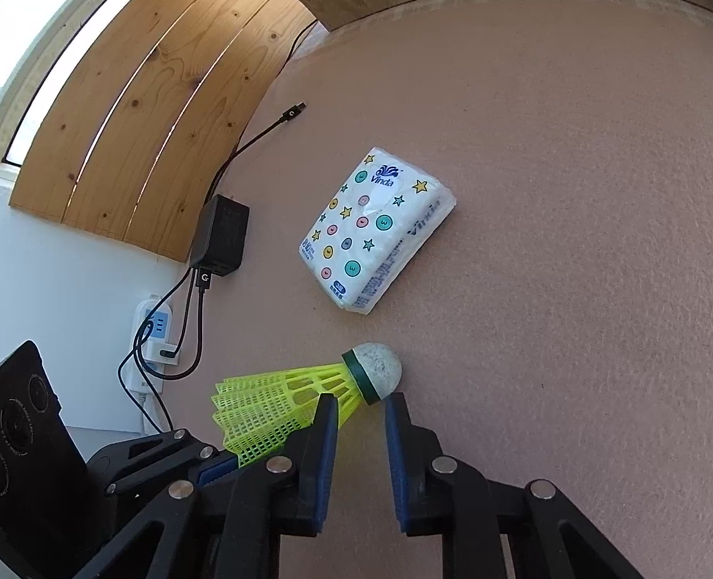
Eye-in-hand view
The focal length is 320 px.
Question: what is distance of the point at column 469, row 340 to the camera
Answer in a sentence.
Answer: The camera is separated from the point at column 469, row 340 by 0.130 meters.

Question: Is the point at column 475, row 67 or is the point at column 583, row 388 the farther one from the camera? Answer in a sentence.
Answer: Of the pair the point at column 475, row 67 and the point at column 583, row 388, the one farther out is the point at column 475, row 67.

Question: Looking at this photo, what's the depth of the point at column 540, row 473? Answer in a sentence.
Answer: The point at column 540, row 473 is at a depth of 0.094 meters.

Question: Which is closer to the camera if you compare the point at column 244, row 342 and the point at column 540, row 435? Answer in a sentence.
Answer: Between the point at column 244, row 342 and the point at column 540, row 435, the one more in the foreground is the point at column 540, row 435.

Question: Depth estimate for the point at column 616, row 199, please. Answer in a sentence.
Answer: The camera sees the point at column 616, row 199 at a depth of 0.099 meters.

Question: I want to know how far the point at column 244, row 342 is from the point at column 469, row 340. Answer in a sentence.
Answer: The 3D distance between the point at column 244, row 342 and the point at column 469, row 340 comes to 0.176 meters.

